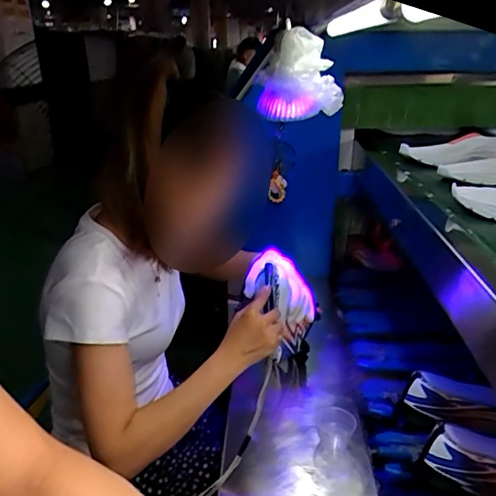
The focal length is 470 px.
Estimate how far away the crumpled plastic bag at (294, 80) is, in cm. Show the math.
Edge pixels: (298, 26), (298, 121)
Physical size ≈ 15.1 cm
Size in the image = 121 - 26 = 95 px
Depth = focal length · physical size / size in the image = 470 · 15.1 / 95 = 74.7 cm
